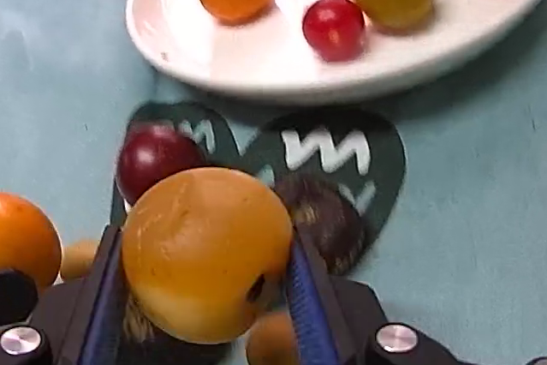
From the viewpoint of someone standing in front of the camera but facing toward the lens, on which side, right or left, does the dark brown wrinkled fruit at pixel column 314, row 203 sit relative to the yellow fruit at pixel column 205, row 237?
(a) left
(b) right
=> (a)
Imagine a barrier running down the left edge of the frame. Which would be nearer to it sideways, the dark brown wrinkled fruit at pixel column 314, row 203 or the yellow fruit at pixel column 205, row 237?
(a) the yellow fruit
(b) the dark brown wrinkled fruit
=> (a)
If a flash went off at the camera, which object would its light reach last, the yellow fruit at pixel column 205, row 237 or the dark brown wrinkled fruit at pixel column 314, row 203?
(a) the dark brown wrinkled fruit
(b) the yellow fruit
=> (a)
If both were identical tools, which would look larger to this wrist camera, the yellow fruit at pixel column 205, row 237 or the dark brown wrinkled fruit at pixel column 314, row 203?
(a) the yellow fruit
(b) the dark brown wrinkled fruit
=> (a)
